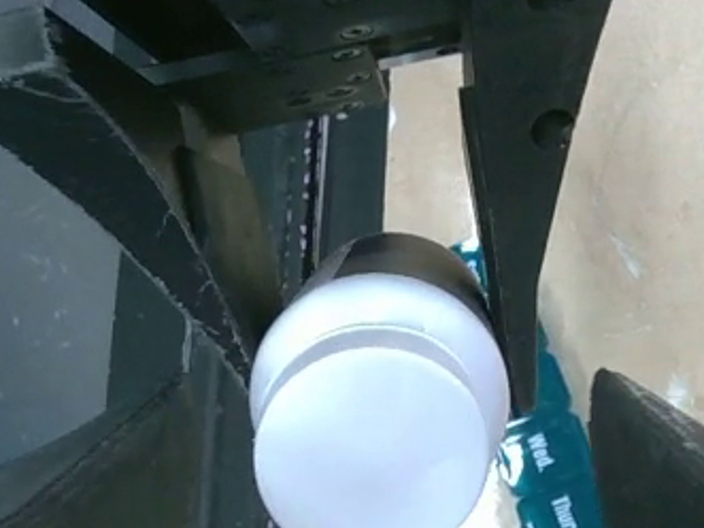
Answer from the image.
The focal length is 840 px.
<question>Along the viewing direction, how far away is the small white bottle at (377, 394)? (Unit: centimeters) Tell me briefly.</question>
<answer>Its depth is about 13.3 cm.</answer>
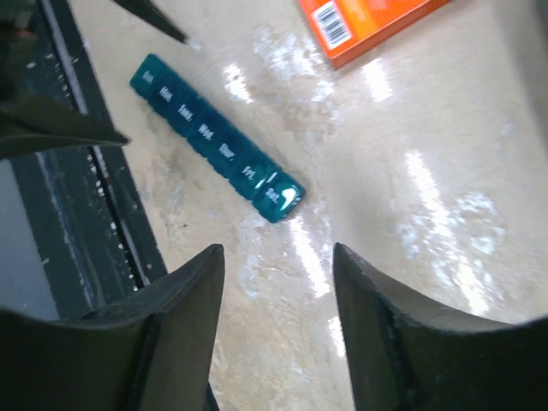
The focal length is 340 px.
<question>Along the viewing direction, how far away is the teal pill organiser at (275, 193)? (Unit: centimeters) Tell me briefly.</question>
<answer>Its depth is about 27.9 cm.</answer>
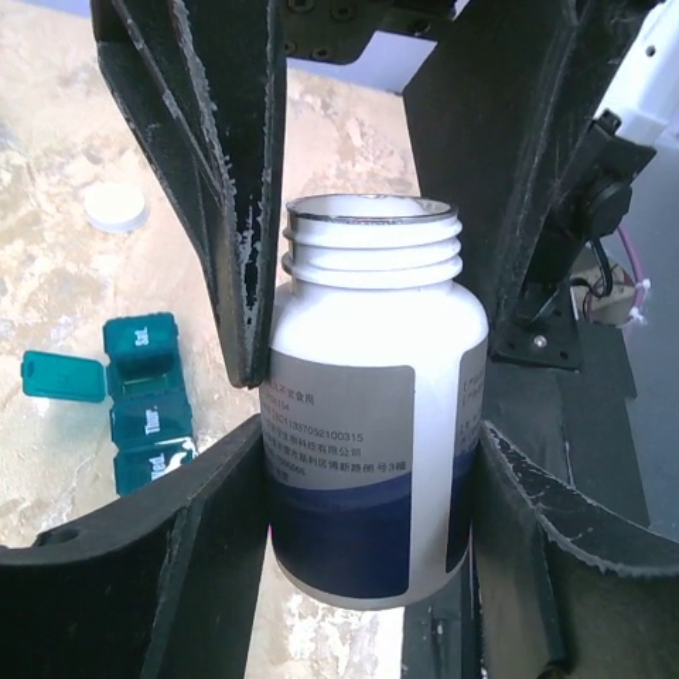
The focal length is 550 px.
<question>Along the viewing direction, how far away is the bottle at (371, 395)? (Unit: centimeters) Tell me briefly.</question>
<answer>Its depth is about 9.8 cm.</answer>
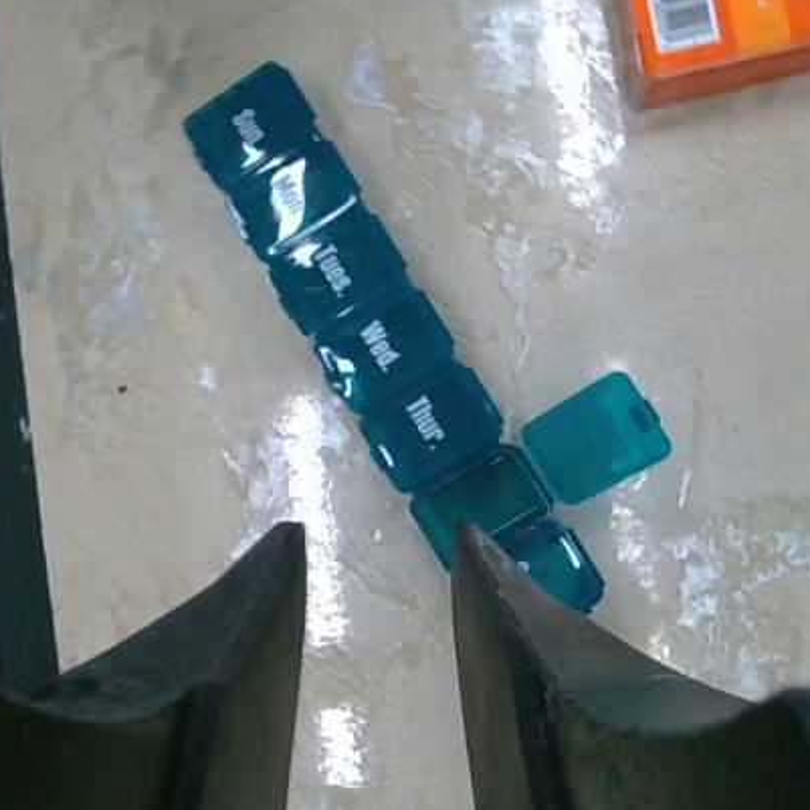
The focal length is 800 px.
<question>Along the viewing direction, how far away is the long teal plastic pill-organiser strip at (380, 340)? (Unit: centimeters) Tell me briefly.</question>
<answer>Its depth is about 24.8 cm.</answer>
